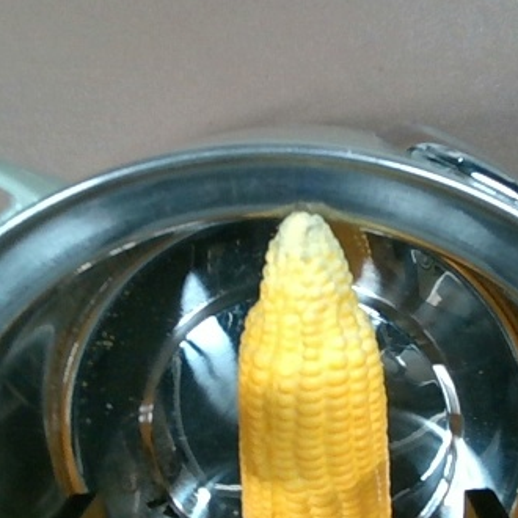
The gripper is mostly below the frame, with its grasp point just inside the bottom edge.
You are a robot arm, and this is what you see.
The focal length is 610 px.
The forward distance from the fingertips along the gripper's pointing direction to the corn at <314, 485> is 1.3 centimeters.
